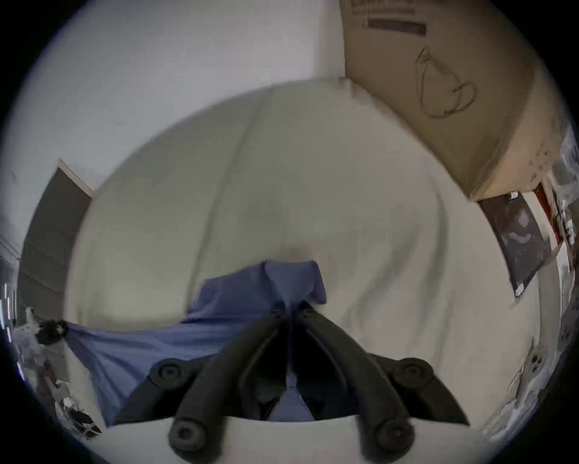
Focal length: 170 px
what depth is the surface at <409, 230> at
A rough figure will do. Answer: 15cm
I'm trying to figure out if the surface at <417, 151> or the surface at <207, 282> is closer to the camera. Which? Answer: The surface at <207, 282>
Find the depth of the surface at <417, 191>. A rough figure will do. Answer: 17cm
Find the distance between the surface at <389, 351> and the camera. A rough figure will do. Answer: 11cm
